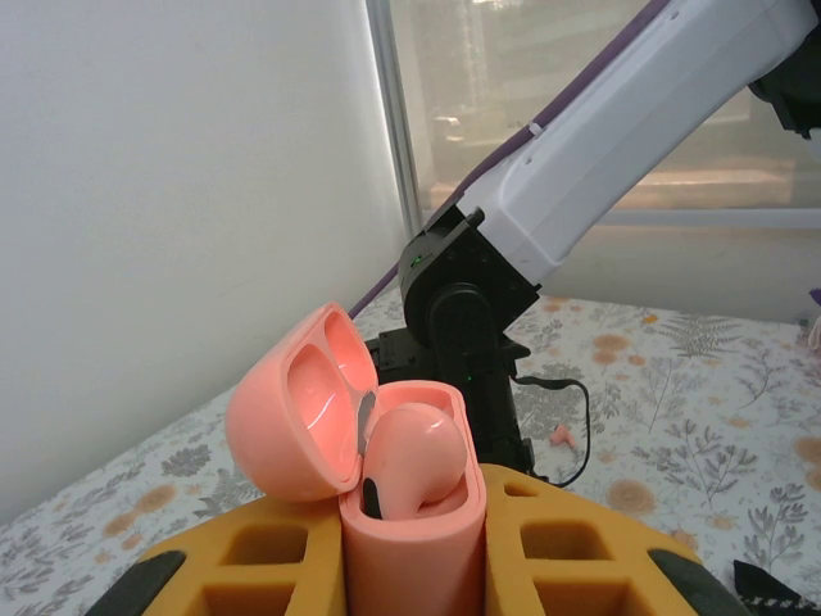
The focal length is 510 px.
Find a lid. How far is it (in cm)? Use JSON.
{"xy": [314, 452], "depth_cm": 6.6}
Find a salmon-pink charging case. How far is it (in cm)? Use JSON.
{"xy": [284, 394], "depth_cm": 6.6}
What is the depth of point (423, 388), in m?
0.098
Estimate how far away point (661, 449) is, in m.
0.485
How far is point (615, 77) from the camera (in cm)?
24.5
